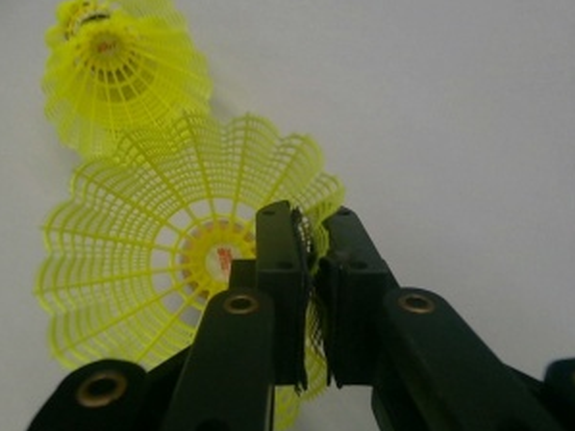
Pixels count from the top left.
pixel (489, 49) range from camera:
8.9 inches
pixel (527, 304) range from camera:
6.0 inches
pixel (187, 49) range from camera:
7.4 inches
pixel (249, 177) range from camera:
6.3 inches
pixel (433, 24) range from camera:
9.4 inches
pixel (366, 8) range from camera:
9.7 inches
